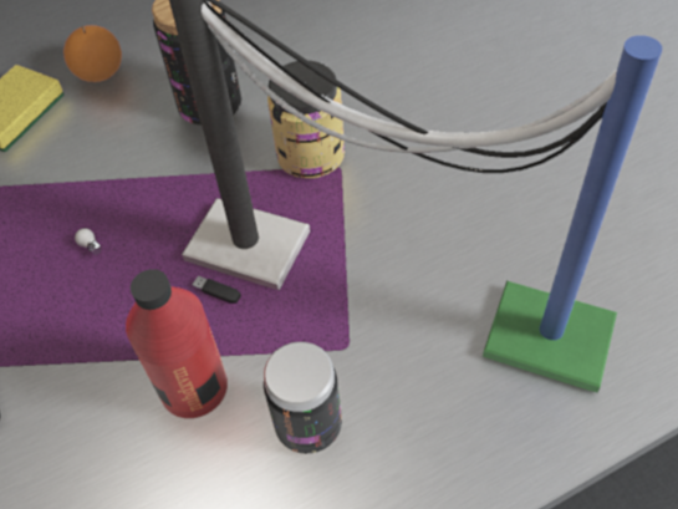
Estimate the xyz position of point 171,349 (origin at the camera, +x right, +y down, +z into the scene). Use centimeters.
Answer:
(-13.6, 7.6, 63.6)

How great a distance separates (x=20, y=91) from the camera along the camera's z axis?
38.53 inches

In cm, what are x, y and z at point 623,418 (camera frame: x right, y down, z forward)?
(25.5, 14.7, 71.8)

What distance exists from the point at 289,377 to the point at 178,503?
16.1 centimetres

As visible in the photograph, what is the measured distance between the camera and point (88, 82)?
102.1 centimetres

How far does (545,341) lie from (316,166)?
312mm

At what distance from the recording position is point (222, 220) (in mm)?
853

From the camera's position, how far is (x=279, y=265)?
81.5 centimetres

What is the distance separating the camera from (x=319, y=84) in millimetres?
826

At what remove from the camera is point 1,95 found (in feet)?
3.204

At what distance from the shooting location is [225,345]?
0.780 metres

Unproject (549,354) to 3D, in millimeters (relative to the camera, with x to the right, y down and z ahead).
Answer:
(195, 92, 741)

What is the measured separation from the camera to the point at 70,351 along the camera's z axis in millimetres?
784

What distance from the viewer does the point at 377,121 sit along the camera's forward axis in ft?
2.034
